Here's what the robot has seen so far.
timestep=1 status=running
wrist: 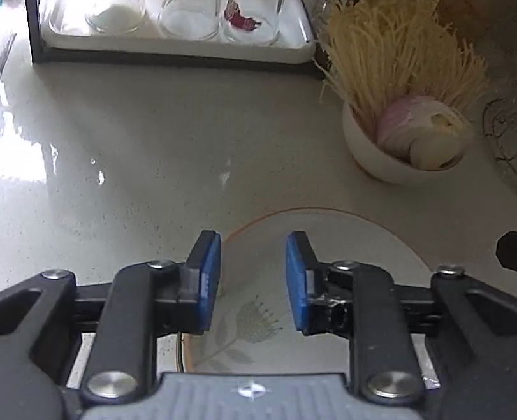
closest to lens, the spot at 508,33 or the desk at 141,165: The desk at 141,165
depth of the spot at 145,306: 8.7 cm
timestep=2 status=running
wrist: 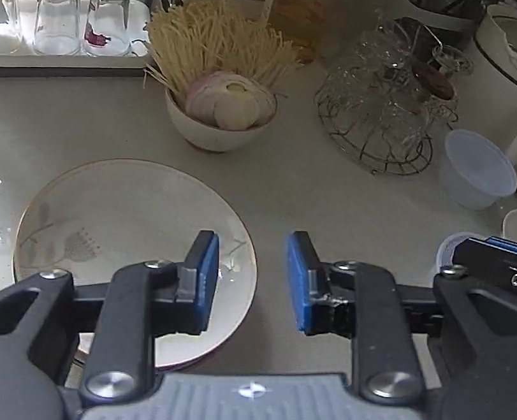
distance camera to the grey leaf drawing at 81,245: 38.5 cm
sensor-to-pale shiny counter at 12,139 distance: 44.8 cm
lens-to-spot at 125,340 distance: 7.6 cm
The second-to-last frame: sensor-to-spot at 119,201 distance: 36.0 cm
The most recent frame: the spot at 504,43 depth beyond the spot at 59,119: 8.7 cm
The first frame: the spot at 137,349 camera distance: 7.3 cm
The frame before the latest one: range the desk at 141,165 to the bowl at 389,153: 19.8 cm
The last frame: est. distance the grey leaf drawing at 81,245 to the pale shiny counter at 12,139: 15.9 cm
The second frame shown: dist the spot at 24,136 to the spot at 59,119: 4.7 cm
